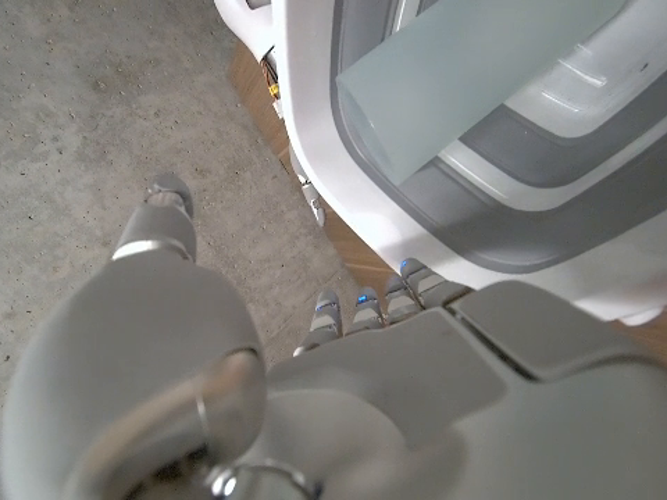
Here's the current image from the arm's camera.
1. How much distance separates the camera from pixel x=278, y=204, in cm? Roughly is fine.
85 centimeters
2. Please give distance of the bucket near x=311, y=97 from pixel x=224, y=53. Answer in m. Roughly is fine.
0.69 meters
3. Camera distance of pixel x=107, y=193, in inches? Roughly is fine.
26 inches
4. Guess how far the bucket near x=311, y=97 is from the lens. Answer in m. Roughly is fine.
0.25 meters
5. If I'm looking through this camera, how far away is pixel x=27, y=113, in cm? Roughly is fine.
59 centimeters
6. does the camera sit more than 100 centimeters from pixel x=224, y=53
Nope
